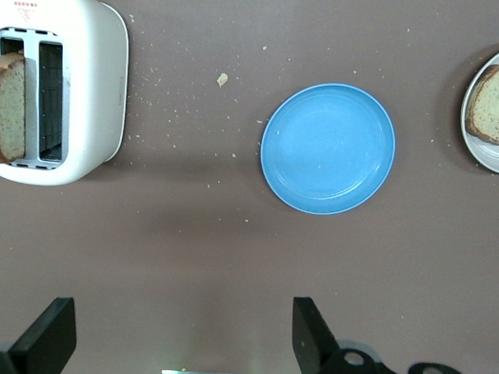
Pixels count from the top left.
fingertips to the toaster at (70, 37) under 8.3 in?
Nope
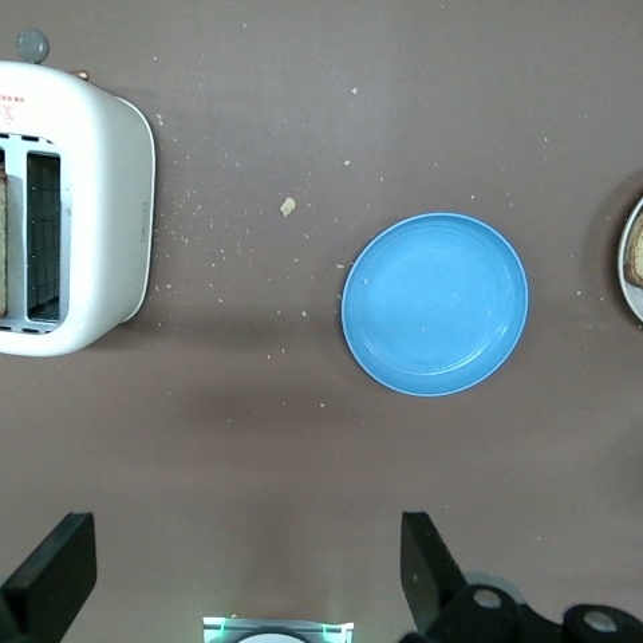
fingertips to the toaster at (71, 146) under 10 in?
Nope
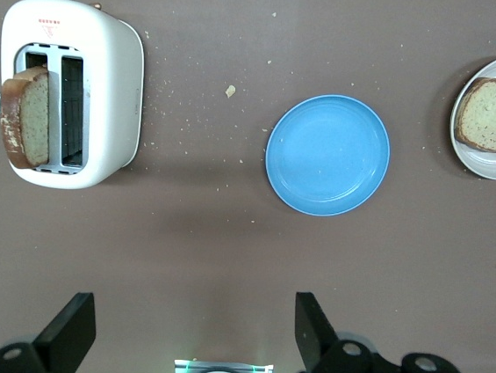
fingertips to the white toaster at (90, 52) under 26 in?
Yep
